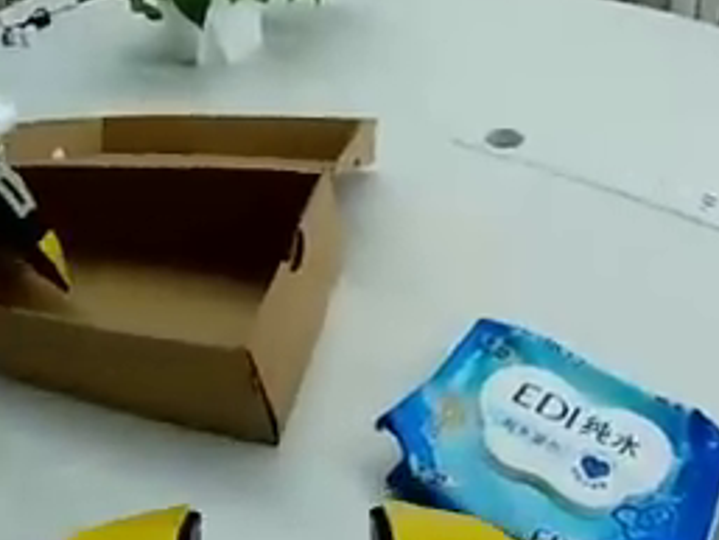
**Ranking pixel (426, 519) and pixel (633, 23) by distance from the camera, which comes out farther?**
pixel (633, 23)

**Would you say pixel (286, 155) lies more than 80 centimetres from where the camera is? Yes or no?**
no

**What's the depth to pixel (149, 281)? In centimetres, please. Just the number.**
44.5

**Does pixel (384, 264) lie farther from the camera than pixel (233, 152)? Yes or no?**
no

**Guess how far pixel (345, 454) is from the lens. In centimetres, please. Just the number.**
32.7

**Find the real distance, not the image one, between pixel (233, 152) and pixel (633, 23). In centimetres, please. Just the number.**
67.5

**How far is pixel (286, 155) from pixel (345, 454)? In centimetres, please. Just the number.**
31.1

